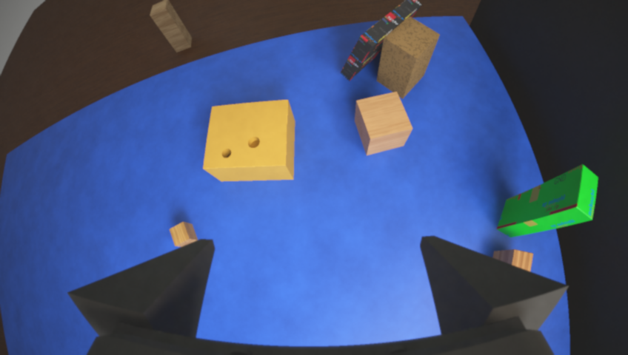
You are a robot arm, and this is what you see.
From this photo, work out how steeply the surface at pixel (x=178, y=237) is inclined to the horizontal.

about 0°

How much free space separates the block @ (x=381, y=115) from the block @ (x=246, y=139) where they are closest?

about 9 cm

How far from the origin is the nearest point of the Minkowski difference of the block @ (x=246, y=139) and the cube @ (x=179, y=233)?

about 8 cm

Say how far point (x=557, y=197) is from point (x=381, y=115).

about 25 cm

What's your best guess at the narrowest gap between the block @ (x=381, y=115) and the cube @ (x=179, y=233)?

about 29 cm

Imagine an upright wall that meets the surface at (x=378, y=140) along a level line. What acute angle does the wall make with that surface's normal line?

about 89°

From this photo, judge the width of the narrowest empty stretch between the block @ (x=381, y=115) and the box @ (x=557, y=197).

about 19 cm

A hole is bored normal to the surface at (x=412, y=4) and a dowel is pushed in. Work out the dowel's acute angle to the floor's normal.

about 19°

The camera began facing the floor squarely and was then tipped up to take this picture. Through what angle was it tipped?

about 17°

